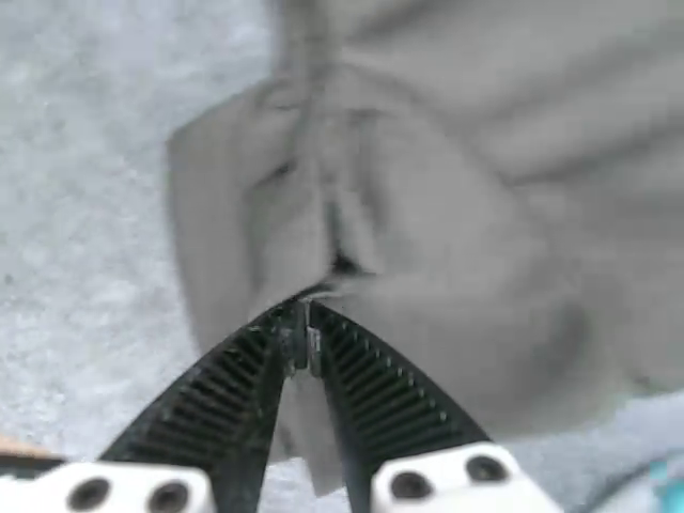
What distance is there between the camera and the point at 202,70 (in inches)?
4.60

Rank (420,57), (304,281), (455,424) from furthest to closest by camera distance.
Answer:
(304,281)
(420,57)
(455,424)

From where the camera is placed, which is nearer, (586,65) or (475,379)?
(586,65)

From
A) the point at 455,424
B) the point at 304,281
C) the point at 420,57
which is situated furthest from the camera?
the point at 304,281

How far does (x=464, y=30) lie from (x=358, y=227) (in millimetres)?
53

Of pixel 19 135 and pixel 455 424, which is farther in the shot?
pixel 19 135

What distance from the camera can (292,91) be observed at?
118 mm

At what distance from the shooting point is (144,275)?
13.8 centimetres

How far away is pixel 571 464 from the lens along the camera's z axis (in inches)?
6.81

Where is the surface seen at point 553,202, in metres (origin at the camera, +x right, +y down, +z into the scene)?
(0.058, -0.013, 0.130)

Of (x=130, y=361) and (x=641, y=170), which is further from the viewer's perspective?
(x=130, y=361)

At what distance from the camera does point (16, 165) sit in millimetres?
124

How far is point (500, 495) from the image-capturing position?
0.071m

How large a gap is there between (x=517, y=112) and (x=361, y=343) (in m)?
0.068

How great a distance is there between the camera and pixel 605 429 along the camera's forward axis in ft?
0.547

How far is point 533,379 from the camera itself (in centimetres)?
15.0

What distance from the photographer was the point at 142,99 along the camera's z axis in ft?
0.391

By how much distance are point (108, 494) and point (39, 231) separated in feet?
0.284

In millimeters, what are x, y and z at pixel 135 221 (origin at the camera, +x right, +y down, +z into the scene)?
(-54, -8, 131)

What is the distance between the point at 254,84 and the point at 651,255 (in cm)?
11.6

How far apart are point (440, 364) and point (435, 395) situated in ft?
0.190

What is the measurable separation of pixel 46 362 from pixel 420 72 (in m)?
0.136

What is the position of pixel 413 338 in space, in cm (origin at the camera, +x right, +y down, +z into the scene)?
(2.3, 2.6, 14.6)
